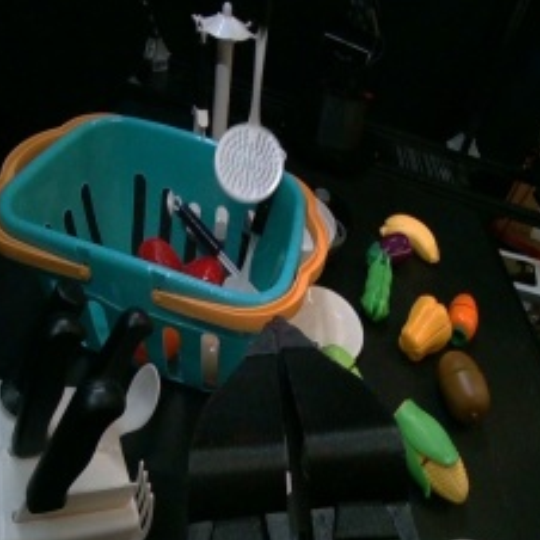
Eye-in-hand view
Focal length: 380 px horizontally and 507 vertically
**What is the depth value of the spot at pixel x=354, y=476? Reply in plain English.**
Somewhere near 2.5 in.

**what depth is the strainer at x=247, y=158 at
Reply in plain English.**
Depth: 17.0 in.

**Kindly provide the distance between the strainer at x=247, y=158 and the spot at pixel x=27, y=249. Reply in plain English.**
Looks like 9.1 in.

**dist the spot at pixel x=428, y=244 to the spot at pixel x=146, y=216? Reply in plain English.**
17.9 in

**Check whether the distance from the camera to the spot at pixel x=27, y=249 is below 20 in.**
yes

